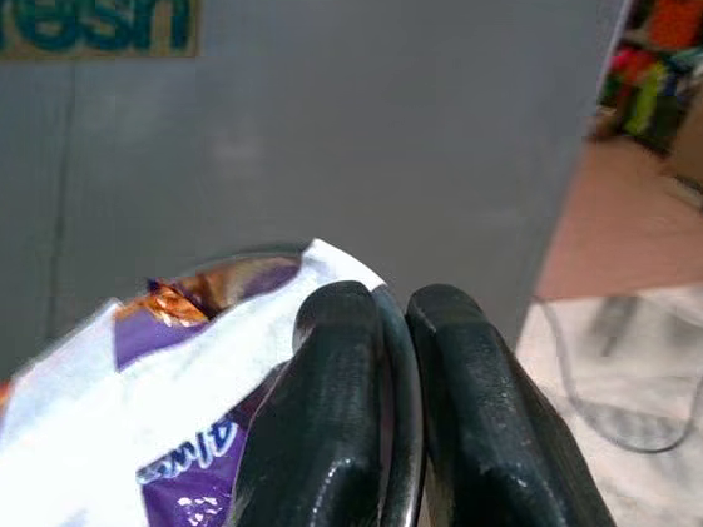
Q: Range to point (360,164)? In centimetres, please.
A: 28.4 cm.
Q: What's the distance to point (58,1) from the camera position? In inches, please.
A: 8.0 in.
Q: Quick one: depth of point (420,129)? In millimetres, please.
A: 283 mm.
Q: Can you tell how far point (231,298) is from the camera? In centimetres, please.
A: 15.3 cm.
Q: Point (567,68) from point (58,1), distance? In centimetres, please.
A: 25.7 cm.
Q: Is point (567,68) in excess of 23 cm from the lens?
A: Yes.
